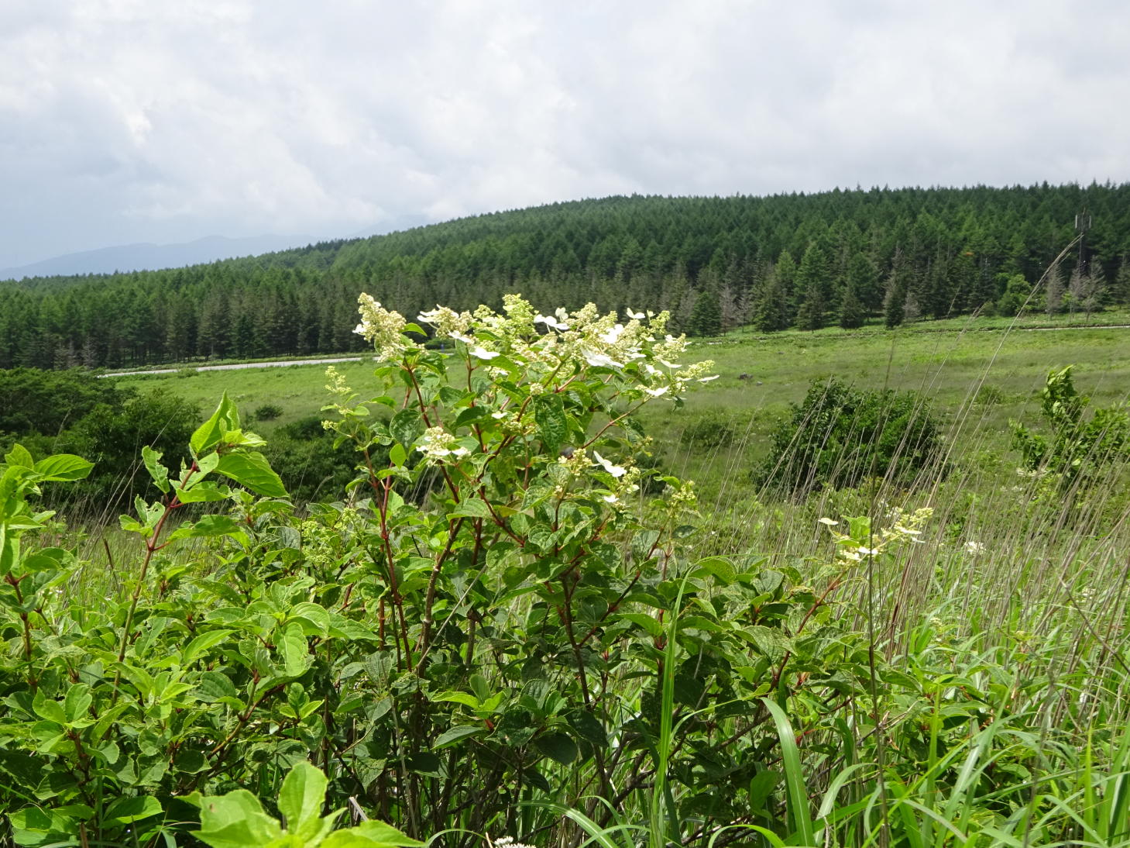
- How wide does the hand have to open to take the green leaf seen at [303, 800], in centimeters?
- About 4.0 centimeters
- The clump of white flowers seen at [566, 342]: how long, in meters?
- About 0.521 meters
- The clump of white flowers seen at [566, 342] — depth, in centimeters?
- About 116.4 centimeters
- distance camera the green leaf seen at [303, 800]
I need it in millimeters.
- About 741 millimeters
